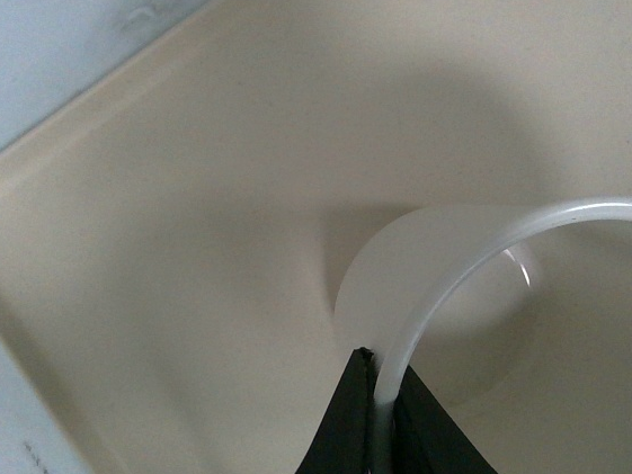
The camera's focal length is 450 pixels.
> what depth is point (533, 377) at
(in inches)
around 6.5 inches
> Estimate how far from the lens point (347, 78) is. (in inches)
around 7.1 inches
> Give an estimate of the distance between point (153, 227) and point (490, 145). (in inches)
around 5.4 inches
